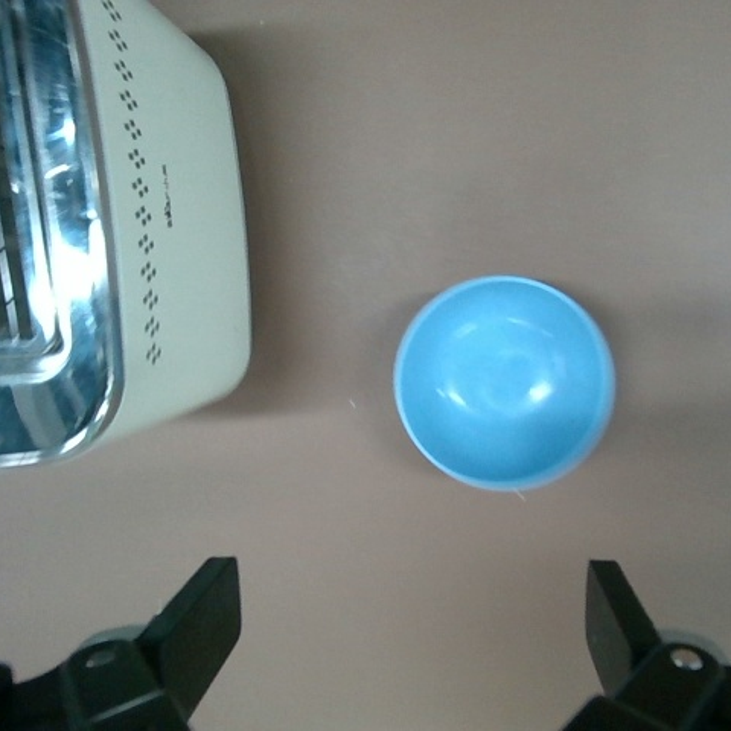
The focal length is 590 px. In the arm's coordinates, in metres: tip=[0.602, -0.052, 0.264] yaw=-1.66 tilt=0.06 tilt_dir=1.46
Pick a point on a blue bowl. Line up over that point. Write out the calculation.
Blue bowl: pixel (503, 369)
Spot straight below the gripper: (456, 433)
Offset right in the image: about 0.032 m
Offset up in the image: about 0.042 m
Image right, in the arm's axes = (cos(yaw), sin(yaw)) = (cos(-1.66), sin(-1.66)) = (-0.089, -0.996)
Image up, in the arm's axes = (-sin(yaw), cos(yaw)) = (0.996, -0.089)
Move = offset right * image right + offset up * image up = 0.032 * (-0.089, -0.996) + 0.042 * (0.996, -0.089) = (0.039, -0.036) m
Goal = tip + move = (0.602, -0.052) + (0.039, -0.036) = (0.641, -0.088) m
Distance to move = sqrt(0.039^2 + (-0.036)^2) = 0.053 m
Lined up already (within 0.02 m)? 0.053 >= 0.02, so no
